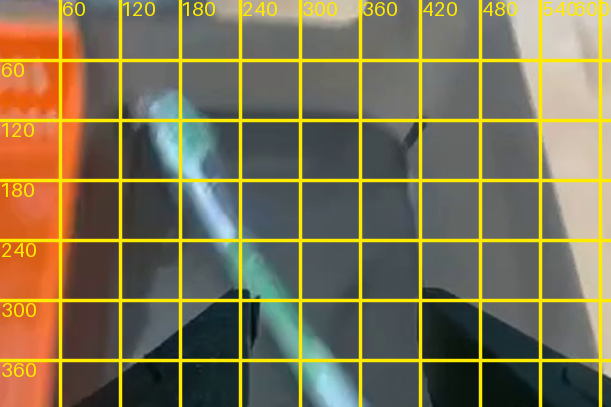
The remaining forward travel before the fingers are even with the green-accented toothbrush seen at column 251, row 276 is 91 mm.
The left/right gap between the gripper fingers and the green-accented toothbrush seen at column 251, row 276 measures 21 mm left.
